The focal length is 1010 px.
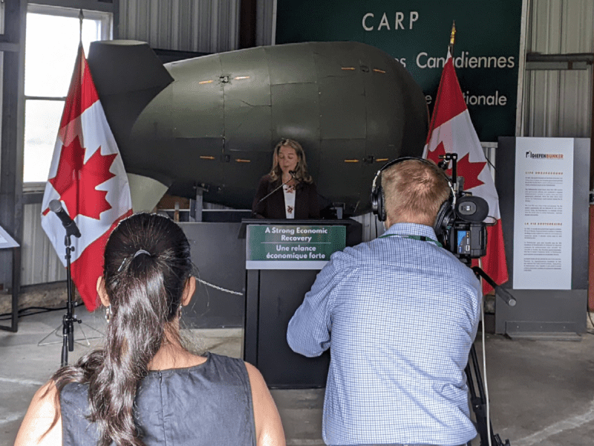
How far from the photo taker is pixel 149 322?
6.64 feet

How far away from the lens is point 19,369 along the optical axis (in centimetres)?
709

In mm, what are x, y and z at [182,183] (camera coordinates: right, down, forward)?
(-950, -330, 8378)

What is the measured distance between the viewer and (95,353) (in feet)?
6.61

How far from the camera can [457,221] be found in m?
3.71

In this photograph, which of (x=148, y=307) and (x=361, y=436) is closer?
(x=148, y=307)

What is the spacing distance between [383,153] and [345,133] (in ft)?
1.38

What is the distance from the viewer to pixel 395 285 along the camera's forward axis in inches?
107

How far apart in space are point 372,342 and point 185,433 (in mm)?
788

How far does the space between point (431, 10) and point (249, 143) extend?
224cm

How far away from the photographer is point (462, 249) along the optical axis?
3757 millimetres

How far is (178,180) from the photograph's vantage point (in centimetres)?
835

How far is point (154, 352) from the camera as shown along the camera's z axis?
2.05 meters

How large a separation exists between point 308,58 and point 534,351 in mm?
2994

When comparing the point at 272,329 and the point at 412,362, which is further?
the point at 272,329

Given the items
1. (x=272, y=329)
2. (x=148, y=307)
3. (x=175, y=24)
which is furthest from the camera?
(x=175, y=24)

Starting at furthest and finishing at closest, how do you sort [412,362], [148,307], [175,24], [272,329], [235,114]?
[175,24] > [235,114] > [272,329] > [412,362] > [148,307]

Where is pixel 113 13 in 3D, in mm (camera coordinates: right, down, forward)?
(-1729, -1969, 9524)

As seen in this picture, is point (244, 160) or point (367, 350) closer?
point (367, 350)

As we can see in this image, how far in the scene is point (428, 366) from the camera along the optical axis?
2.69 m

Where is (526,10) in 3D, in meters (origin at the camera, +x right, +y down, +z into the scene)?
(1.97, -1.83, 8.61)

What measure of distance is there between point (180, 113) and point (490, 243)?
8.92ft

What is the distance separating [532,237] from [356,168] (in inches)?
62.5
